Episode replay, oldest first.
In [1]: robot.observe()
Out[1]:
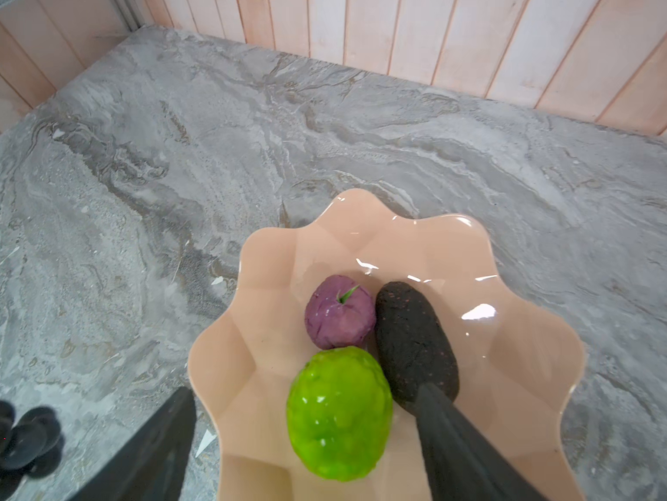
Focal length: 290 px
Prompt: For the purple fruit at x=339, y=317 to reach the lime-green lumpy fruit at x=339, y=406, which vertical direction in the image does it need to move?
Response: down

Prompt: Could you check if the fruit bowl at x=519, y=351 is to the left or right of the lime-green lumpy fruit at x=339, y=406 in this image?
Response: right

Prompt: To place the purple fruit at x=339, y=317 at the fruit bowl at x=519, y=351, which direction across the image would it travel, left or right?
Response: right

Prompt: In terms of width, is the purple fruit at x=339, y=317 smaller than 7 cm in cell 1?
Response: Yes.

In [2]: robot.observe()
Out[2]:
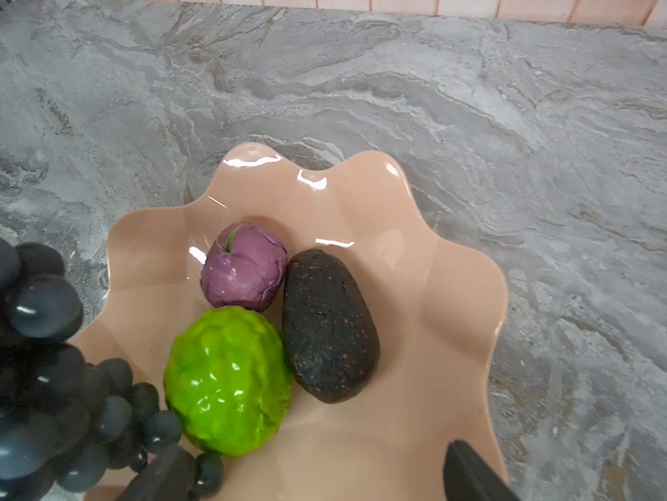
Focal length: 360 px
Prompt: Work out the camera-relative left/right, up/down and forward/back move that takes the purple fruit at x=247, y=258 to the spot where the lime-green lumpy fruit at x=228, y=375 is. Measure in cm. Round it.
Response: 0 to the left, 5 down, 4 back

